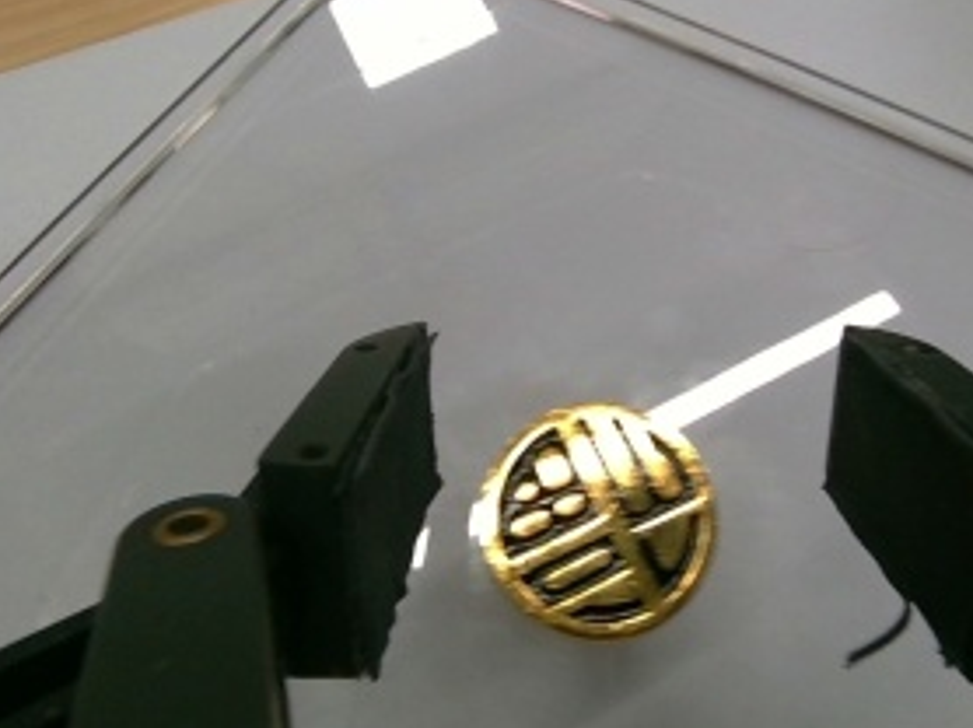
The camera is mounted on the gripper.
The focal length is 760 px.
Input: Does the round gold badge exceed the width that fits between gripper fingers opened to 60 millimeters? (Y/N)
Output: N.
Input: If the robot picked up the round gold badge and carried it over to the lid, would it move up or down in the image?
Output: Up.
